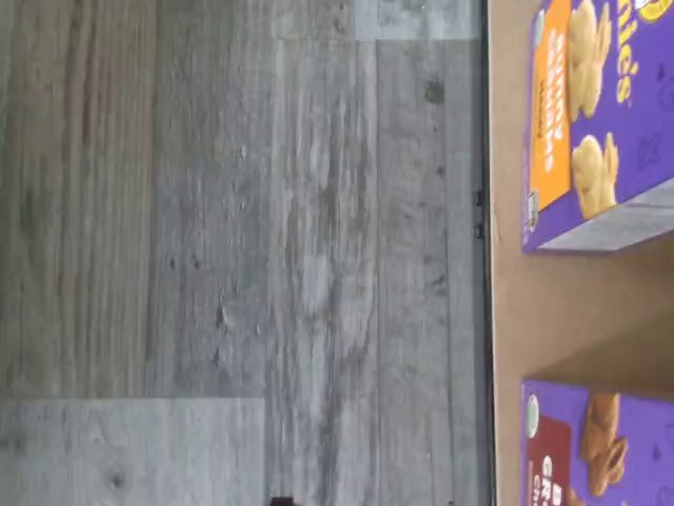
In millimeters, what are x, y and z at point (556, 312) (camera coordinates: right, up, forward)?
(119, -27, 360)

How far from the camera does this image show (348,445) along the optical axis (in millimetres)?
418

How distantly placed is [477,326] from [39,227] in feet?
1.003

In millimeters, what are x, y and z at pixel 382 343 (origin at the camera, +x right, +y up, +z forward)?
(25, -53, 426)

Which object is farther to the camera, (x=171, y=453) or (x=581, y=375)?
(x=171, y=453)

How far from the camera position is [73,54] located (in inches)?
17.82

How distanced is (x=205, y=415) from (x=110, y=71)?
0.249 meters

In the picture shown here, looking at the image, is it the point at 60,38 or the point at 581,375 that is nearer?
the point at 581,375

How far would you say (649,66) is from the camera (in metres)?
0.212

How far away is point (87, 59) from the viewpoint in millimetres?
452

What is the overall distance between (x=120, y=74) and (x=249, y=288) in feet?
0.582

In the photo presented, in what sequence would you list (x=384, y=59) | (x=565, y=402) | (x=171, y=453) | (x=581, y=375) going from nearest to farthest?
(x=565, y=402), (x=581, y=375), (x=171, y=453), (x=384, y=59)

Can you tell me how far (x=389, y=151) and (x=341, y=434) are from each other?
19.5cm

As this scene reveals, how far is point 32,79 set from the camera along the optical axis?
0.451 meters

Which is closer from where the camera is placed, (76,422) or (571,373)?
(571,373)

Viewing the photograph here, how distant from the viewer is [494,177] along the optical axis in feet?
1.220

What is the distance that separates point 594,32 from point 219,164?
26.3 centimetres

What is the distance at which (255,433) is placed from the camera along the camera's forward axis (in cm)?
41.8

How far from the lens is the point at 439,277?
0.432m

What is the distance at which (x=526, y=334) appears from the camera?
359 millimetres

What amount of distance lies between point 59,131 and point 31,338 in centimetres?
14.4

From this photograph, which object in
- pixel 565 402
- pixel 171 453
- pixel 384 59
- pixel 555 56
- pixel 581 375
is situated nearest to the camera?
pixel 565 402

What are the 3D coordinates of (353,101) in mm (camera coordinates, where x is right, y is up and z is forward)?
(5, 114, 447)
